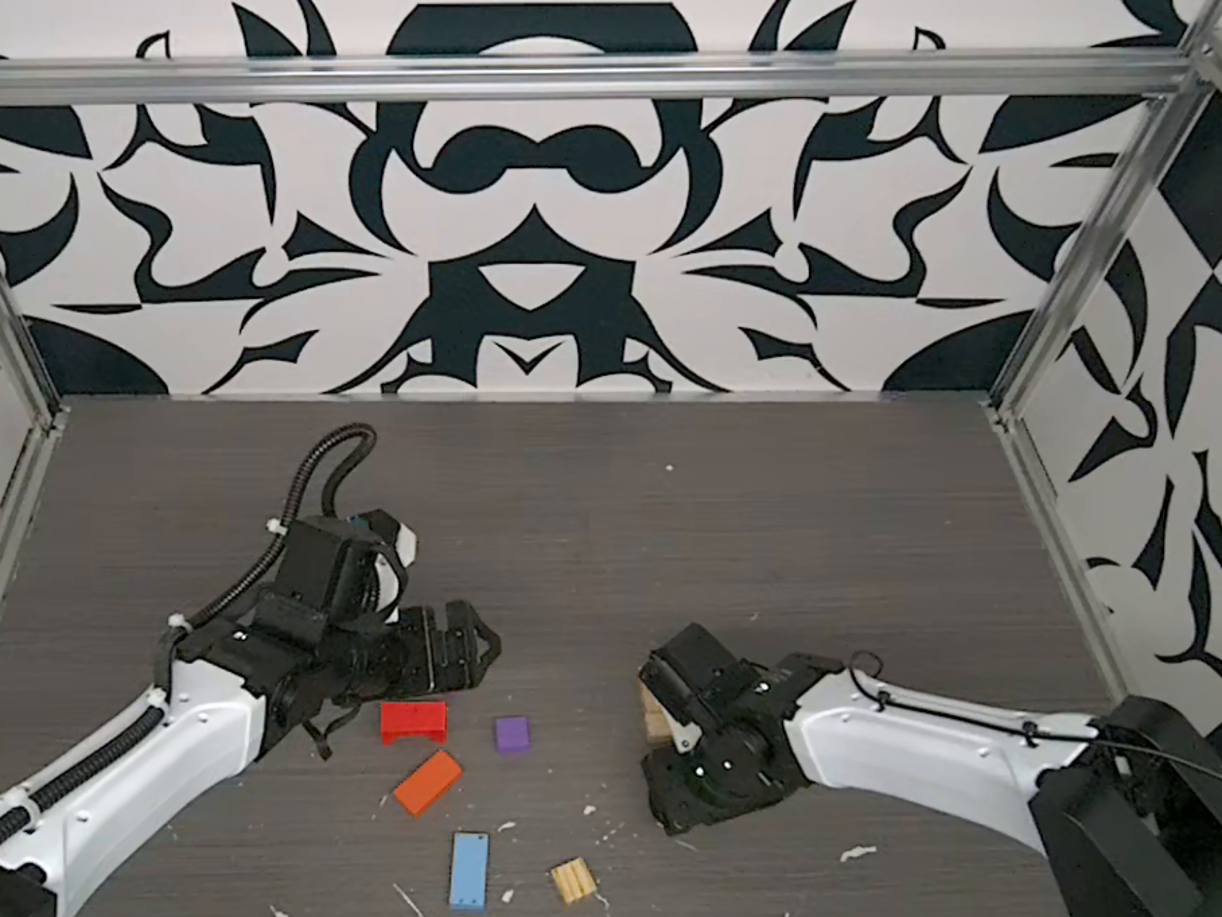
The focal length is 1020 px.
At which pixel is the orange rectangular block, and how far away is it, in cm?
(438, 773), 92.4 cm
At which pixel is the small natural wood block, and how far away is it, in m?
(576, 882), 0.859 m
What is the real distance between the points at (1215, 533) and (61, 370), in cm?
125.0
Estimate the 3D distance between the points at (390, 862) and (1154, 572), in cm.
79.9
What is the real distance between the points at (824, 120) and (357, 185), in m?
0.475
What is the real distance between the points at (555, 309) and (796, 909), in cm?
67.4
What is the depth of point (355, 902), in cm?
85.9
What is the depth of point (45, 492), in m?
1.198
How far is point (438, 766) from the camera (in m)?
0.925
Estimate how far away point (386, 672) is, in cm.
75.2
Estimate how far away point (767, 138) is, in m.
1.020
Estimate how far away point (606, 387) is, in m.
1.275
